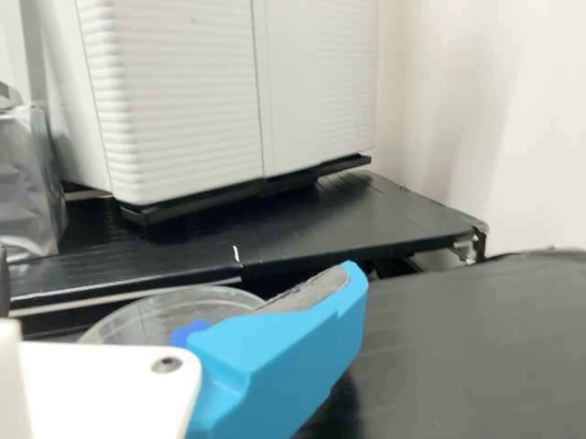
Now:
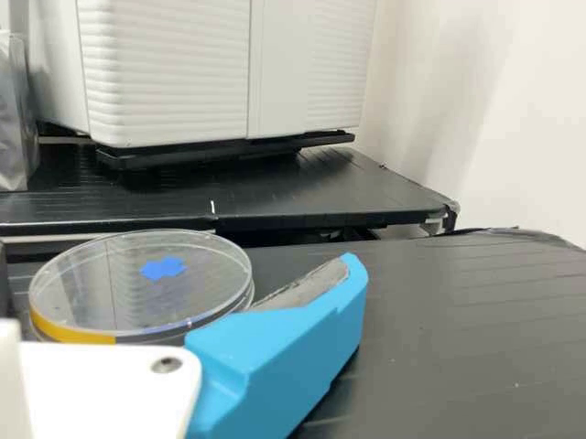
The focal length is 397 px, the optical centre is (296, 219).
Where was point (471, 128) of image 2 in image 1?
[490, 142]
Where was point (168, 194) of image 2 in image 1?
[192, 243]
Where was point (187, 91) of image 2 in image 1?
[201, 141]
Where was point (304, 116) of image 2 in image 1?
[318, 147]
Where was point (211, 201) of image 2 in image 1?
[234, 247]
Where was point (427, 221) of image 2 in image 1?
[455, 245]
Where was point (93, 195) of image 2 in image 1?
[121, 252]
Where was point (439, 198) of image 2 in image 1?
[465, 218]
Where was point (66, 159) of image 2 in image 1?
[93, 215]
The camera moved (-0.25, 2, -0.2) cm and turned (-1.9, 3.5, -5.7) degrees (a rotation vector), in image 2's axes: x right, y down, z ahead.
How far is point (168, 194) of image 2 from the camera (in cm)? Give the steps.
Same point in image 1: (192, 243)
Lens distortion: small
Corrected for the turn = (192, 243) rotated by (1.9, -3.5, 5.7) degrees = (165, 218)
Parallax in y = 218 − 194 = 24 px
Pixels from centre = 218 − 219 = -1 px
Depth = (focal length × move down − pixels from centre × move ahead) ÷ parallax = (397 × 2 − (-1) × (-0.2)) ÷ 24 = (794 − 0.2) ÷ 24 = 793.8 ÷ 24 = 33.1 cm
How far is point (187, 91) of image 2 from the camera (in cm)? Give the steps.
Same point in image 1: (201, 141)
Lens distortion: small
Corrected for the turn = (201, 141) rotated by (1.9, -3.5, 5.7) degrees = (183, 115)
Parallax in y = 115 − 91 = 24 px
Pixels from centre = 115 − 219 = -104 px
Depth = (focal length × move down − pixels from centre × move ahead) ÷ parallax = (397 × 2 − (-104) × (-0.2)) ÷ 24 = (794 − 20.8) ÷ 24 = 773.2 ÷ 24 = 32.2 cm
